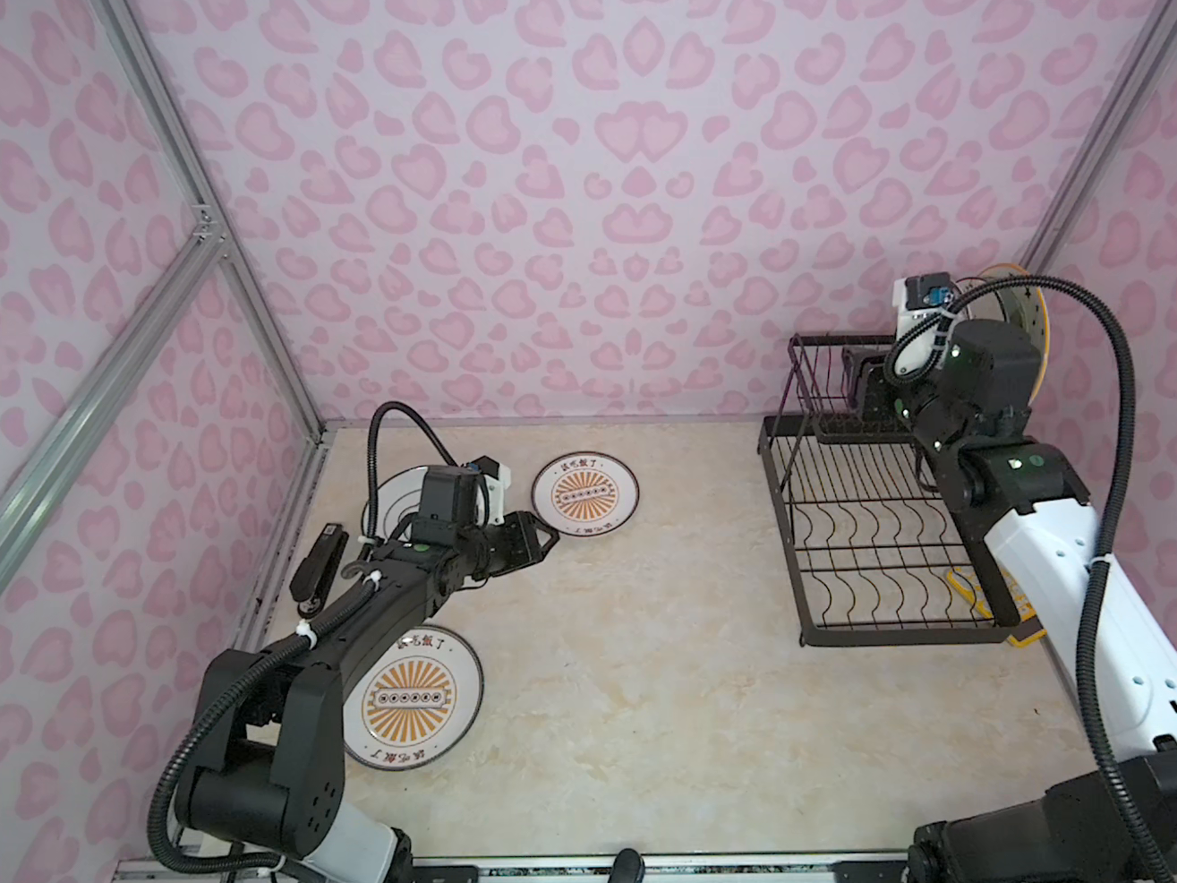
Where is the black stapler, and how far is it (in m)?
(332, 540), 1.046 m
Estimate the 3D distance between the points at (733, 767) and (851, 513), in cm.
44.5
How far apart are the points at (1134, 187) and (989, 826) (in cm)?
79.8
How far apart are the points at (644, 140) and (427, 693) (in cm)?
80.1
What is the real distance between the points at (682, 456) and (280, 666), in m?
0.81
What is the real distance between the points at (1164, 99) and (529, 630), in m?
1.05
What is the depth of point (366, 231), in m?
0.99
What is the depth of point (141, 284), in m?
0.83
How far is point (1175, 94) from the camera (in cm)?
78.3
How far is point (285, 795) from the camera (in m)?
0.45
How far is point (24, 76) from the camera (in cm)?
66.4
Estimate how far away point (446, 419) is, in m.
1.28
